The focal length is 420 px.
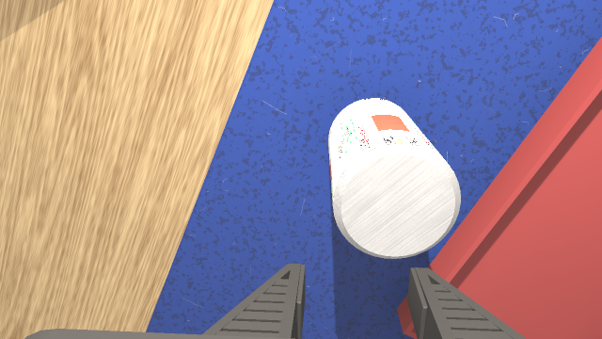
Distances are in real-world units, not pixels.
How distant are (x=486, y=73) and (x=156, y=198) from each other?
1.12 metres

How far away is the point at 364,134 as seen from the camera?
0.784 ft

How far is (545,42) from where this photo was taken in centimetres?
30.1

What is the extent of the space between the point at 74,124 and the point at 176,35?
39.6cm

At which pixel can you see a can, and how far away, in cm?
[388, 182], 21.3 cm

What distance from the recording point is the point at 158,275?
4.469ft

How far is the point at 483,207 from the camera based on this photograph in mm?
336

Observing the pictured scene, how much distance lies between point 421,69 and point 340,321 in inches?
9.33

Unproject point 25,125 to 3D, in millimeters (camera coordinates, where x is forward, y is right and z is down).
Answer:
(1198, -777, -124)

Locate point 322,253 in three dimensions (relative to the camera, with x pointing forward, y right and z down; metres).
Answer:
(0.370, 0.018, 0.073)

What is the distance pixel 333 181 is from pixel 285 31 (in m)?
0.13

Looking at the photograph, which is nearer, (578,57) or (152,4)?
(578,57)

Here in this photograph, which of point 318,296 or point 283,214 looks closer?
point 283,214

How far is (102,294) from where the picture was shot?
1.40 meters

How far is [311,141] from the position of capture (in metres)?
0.33

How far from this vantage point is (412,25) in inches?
11.84

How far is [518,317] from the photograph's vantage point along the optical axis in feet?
1.25

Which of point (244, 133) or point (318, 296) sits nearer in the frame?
point (244, 133)
